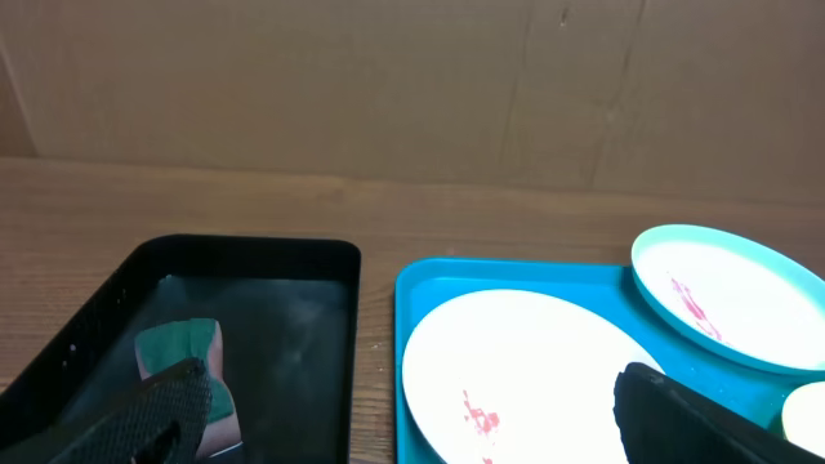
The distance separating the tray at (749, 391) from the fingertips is 34.7 cm.
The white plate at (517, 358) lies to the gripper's right.
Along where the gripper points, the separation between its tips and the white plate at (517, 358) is 17.4 cm.
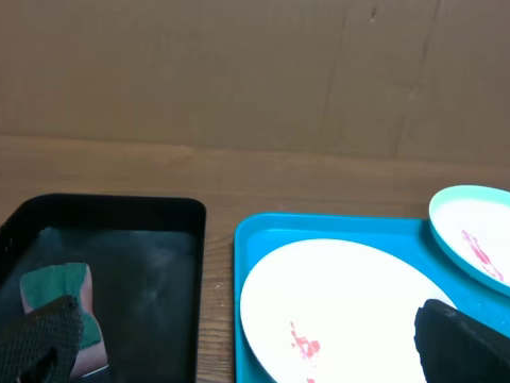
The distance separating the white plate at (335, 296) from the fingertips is 24.7 cm.
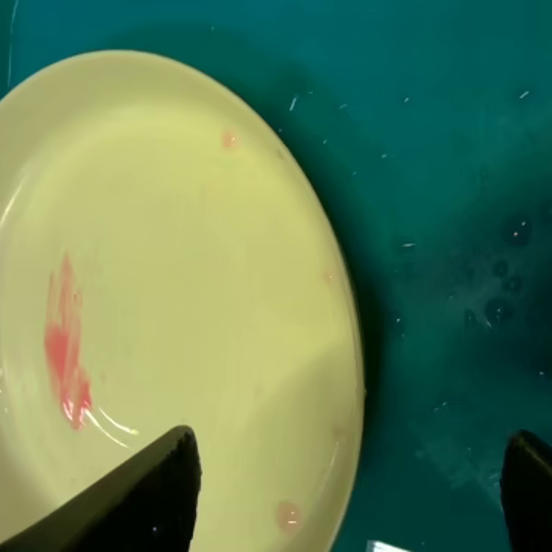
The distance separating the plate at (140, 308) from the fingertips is 10.7 cm.
